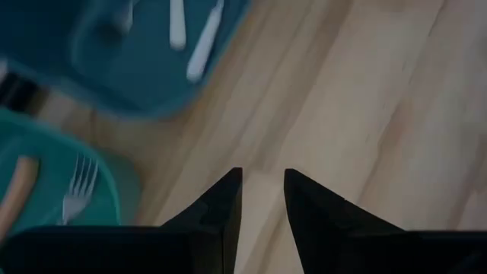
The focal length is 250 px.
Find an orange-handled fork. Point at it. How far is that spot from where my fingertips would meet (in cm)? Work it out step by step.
Where the fingertips would meet: pixel (267, 182), depth ≈ 11.0 cm
Orange-handled fork: pixel (76, 189), depth ≈ 25.9 cm
Ahead = object depth - fingertip depth = 25.9 - 11.0 = 14.9 cm
Right of the fingertips ≈ -18.9 cm
Down from the fingertips ≈ 3.5 cm
Total distance = √(ahead² + right² + down²) = √(14.9² + (-18.9)² + 3.5²) = 24.3 cm
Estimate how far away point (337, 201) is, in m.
0.073
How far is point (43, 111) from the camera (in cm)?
26.4
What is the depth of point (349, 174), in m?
0.302
